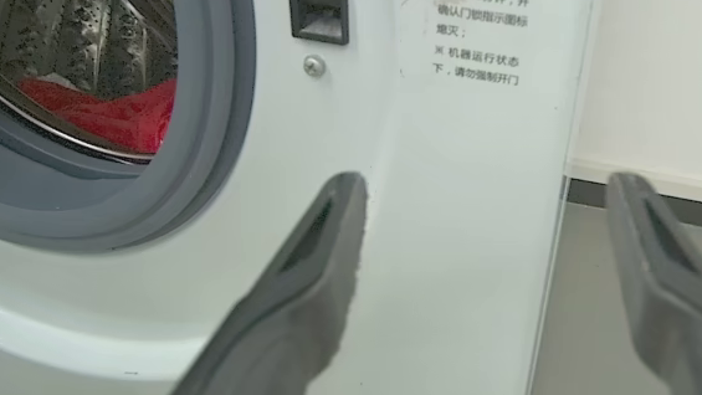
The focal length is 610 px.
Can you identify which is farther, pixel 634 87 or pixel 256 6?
pixel 634 87

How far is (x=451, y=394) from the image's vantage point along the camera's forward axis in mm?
302

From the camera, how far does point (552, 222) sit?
222 millimetres

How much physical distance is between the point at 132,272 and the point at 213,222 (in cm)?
8.1

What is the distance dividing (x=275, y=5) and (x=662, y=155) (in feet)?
2.357

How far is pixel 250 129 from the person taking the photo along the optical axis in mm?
281

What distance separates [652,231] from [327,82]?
176 millimetres

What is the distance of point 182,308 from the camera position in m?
0.379

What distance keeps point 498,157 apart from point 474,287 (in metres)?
0.067

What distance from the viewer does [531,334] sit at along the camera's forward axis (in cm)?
25.9

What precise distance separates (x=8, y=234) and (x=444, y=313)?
27.4 cm

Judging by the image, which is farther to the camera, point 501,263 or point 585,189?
point 585,189

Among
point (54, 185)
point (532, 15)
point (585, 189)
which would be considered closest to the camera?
point (532, 15)

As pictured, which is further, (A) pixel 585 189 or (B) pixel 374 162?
(A) pixel 585 189

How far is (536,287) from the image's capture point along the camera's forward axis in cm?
24.2

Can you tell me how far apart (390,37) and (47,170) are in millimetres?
305

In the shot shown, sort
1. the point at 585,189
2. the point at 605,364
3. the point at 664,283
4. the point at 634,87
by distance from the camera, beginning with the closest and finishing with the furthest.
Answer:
the point at 664,283 < the point at 605,364 < the point at 634,87 < the point at 585,189

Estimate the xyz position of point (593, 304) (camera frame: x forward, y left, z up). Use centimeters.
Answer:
(73.1, -29.9, -13.6)

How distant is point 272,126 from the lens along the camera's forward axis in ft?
0.898

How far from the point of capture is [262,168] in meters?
0.291

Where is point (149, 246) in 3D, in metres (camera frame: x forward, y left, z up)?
(0.358, 0.106, -0.025)

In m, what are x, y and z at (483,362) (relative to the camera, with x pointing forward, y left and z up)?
(0.280, -0.061, -0.076)

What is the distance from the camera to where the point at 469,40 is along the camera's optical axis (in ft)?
0.631
